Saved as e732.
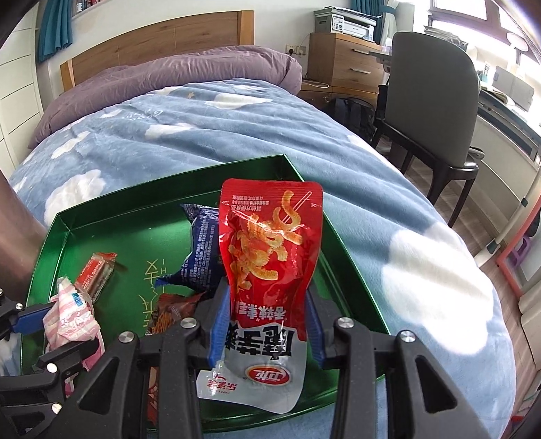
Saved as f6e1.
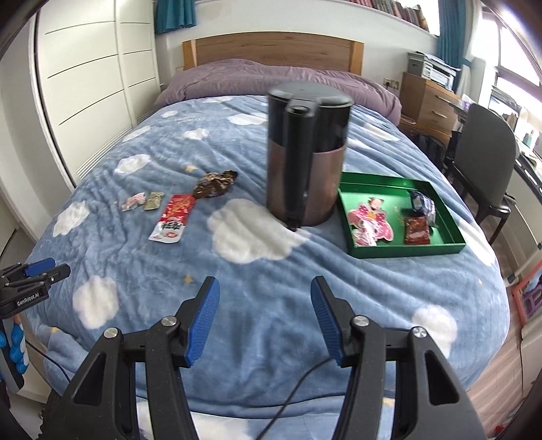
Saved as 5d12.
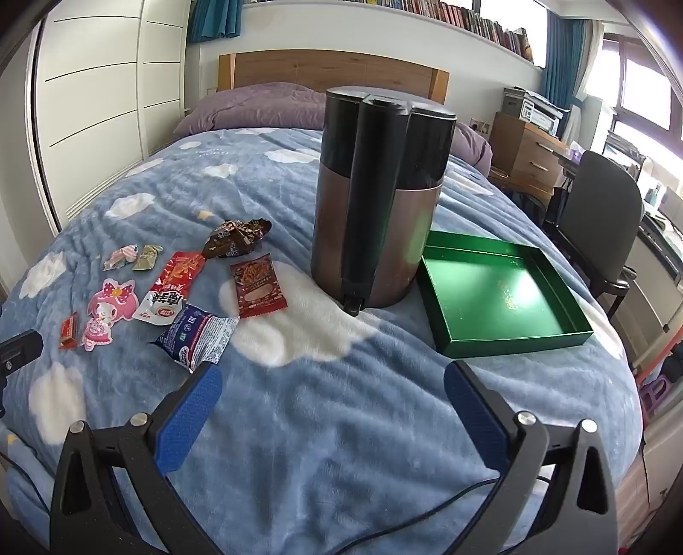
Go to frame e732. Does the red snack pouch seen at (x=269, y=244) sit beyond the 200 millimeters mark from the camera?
No.
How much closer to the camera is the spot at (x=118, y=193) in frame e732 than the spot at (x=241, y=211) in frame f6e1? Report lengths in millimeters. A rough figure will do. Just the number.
207
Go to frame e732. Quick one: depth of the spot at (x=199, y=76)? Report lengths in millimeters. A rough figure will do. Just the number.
777
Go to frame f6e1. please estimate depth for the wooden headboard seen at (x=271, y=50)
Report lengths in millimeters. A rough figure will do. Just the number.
1274
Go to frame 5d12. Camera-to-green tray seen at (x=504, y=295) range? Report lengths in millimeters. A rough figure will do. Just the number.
351
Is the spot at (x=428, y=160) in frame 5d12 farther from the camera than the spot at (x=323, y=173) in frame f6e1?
No.
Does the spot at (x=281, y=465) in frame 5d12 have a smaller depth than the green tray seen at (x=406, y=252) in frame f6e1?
Yes.
